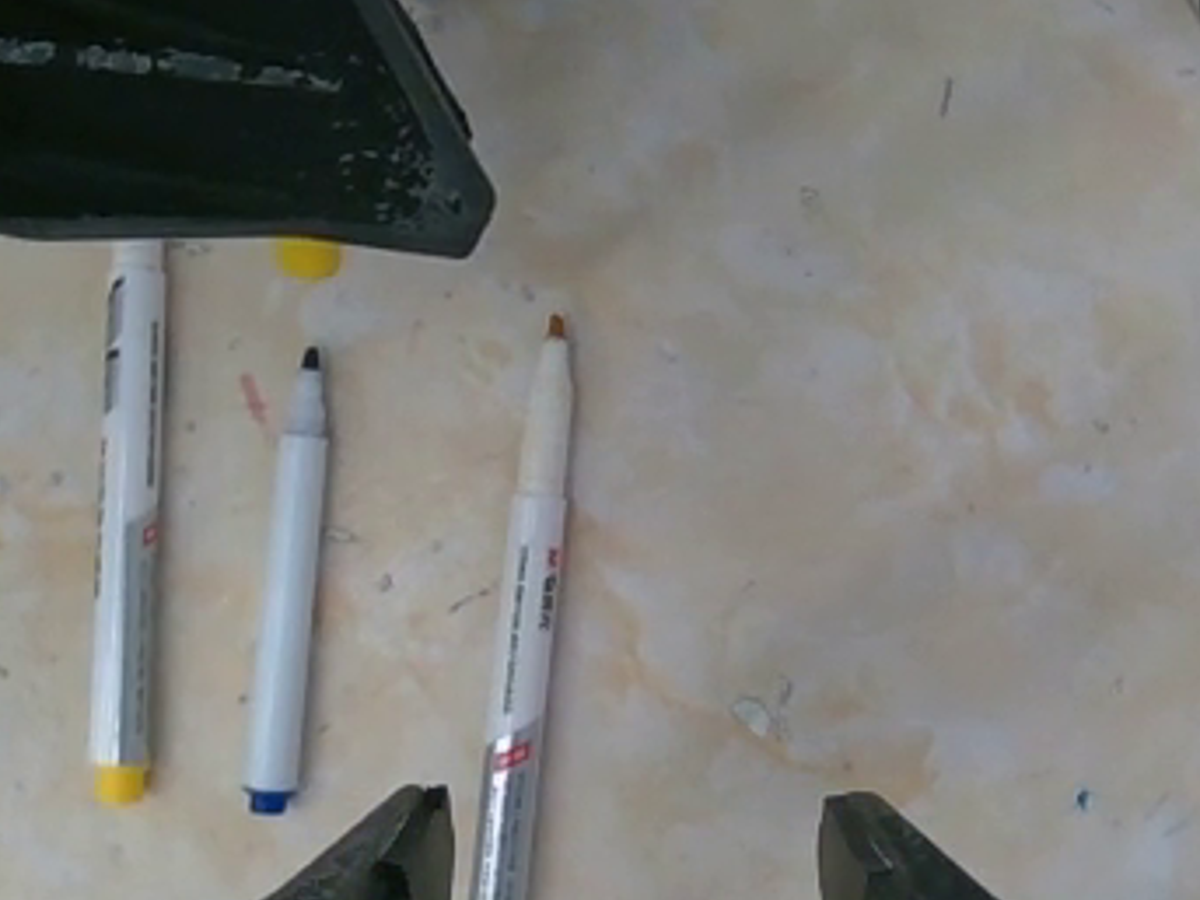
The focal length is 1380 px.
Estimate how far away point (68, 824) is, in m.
0.27
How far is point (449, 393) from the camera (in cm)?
25.9
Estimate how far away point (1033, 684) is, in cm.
25.7
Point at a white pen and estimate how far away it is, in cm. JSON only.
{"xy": [299, 499], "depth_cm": 25.3}
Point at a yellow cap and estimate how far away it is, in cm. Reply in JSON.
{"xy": [120, 786], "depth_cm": 25.7}
